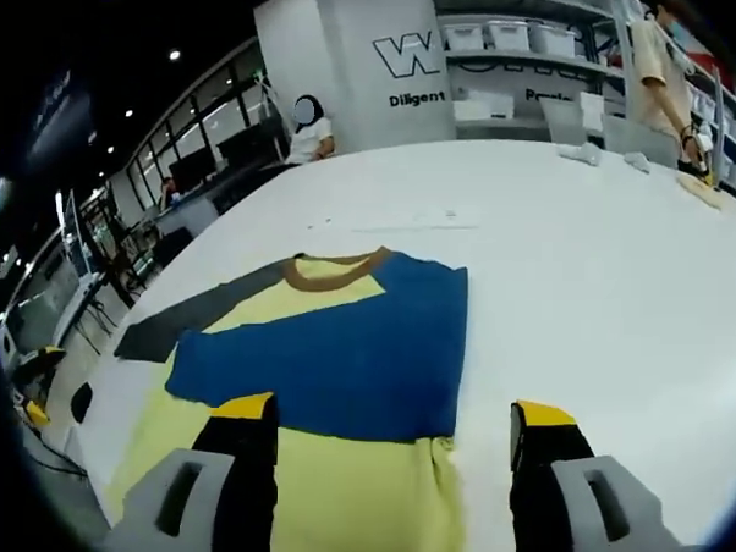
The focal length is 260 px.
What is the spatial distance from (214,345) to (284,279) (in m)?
0.121

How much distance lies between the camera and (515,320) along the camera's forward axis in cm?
18.6

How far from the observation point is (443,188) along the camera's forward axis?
43.1 cm

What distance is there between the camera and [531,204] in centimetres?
32.5

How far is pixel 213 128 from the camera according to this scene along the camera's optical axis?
3.057 m

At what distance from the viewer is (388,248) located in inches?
12.02

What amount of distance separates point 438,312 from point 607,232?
277mm

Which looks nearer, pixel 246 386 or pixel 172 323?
pixel 246 386

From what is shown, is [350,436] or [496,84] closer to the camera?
[350,436]

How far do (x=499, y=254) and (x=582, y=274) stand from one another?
0.319 ft

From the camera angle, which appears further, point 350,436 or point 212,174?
point 212,174

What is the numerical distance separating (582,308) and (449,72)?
246.7 centimetres

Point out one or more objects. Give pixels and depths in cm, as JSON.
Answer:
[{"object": "blue sleeve", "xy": [351, 345], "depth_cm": 20.8}, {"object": "garment", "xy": [340, 381], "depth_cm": 18.2}, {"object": "white table", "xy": [571, 258], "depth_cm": 21.8}]

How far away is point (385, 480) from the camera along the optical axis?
12.0 centimetres

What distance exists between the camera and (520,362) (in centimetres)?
15.7

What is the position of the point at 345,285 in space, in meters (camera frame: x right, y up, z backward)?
(-0.024, -0.010, -0.273)

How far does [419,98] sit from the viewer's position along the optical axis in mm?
1954

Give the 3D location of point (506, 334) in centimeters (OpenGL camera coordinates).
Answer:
(10.9, -4.6, -17.9)
